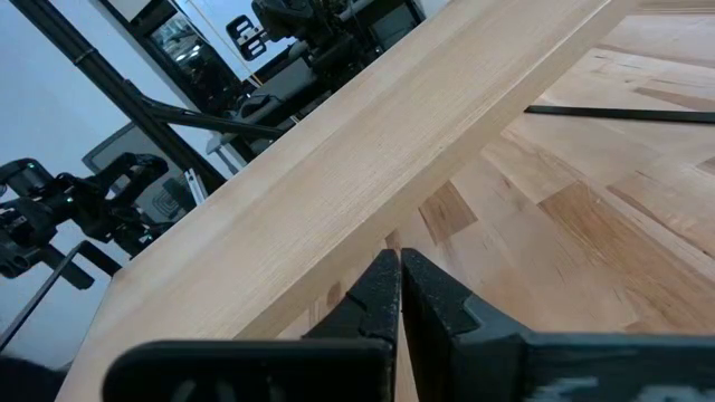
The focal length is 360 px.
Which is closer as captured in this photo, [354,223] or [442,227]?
[354,223]

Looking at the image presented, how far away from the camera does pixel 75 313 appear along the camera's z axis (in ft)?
9.304

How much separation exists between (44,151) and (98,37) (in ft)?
3.860

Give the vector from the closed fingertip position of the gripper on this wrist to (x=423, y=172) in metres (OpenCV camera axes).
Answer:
(0.013, -0.030, 0.034)

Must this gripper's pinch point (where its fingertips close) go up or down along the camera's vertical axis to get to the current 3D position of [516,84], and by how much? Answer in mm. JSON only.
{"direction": "up", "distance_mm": 67}

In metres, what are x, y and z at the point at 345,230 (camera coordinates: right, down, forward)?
(-0.007, 0.011, 0.141)

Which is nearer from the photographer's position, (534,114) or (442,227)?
(442,227)

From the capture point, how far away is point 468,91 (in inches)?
6.69

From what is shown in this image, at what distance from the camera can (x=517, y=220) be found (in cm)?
29.7

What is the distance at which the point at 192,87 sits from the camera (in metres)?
3.396

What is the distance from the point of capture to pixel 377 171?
0.535ft

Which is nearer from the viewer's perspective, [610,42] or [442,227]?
[442,227]

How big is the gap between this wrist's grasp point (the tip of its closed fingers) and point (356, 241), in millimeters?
33

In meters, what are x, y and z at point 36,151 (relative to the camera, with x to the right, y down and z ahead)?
(-2.205, -0.341, 2.410)

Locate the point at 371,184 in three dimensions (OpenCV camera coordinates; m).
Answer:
(0.003, -0.007, 0.157)

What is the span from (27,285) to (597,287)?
3.634 metres

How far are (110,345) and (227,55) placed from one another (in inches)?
132.14

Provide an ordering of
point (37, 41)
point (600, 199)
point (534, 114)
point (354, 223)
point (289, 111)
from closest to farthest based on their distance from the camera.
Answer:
1. point (354, 223)
2. point (600, 199)
3. point (534, 114)
4. point (289, 111)
5. point (37, 41)

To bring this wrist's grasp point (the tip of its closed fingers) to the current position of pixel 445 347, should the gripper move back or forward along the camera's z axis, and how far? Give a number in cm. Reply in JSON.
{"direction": "back", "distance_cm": 4.6}

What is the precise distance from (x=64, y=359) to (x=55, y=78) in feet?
7.333

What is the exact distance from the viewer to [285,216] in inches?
7.38

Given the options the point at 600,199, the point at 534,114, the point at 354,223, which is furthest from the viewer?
the point at 534,114

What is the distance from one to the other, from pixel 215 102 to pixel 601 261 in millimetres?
3720

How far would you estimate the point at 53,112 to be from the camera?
2398mm

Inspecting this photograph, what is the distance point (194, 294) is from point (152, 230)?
2.523ft

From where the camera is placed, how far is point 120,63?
3074 millimetres

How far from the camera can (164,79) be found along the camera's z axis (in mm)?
3324
